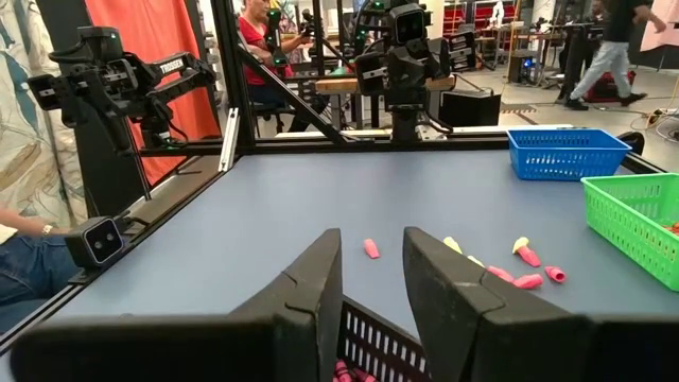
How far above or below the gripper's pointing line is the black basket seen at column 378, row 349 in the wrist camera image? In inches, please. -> 5.3 inches down.
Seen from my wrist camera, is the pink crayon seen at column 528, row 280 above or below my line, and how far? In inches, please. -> 5.5 inches down.
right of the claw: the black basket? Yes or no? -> Yes.
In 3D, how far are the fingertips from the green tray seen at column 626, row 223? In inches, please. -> 14.7 inches.
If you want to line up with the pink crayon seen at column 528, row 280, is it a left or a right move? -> Right.
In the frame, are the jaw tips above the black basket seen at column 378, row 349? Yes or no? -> Yes.
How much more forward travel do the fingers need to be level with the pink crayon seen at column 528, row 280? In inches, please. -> 7.0 inches.
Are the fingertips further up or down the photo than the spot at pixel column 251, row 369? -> Up.
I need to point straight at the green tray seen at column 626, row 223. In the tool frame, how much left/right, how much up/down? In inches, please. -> 11.2 inches right; 3.9 inches down.
